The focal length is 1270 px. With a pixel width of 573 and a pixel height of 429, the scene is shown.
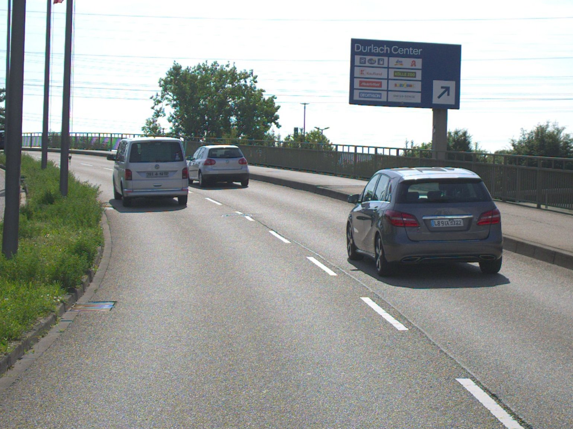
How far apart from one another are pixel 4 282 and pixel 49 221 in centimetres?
1135

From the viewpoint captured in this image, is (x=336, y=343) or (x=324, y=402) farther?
(x=336, y=343)

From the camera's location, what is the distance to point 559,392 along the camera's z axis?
30.4 feet

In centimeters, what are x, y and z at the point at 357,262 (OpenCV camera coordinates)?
(114, 77, 2070)

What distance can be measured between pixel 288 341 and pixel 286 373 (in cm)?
197

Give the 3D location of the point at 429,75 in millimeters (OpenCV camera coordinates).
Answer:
(4407, -4246, 39300)

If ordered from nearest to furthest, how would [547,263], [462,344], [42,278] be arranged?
[462,344] → [42,278] → [547,263]

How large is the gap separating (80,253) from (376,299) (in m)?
4.70

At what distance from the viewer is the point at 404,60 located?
128 feet

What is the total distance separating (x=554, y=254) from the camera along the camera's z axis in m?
20.2

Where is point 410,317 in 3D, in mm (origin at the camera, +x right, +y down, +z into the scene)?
(1362, 1118, 13950)

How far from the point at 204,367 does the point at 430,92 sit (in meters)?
29.9

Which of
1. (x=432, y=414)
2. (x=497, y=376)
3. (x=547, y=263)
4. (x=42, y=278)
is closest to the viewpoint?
(x=432, y=414)

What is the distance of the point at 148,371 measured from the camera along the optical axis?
10.1m

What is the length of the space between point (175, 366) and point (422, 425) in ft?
9.82

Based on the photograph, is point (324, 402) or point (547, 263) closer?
point (324, 402)

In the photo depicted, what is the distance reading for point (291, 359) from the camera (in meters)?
10.8

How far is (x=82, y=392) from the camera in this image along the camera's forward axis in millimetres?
9187

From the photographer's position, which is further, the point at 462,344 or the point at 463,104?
the point at 463,104

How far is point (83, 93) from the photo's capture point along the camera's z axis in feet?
107

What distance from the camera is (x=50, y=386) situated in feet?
31.2

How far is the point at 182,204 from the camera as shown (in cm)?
3673

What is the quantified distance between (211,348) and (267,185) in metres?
33.6
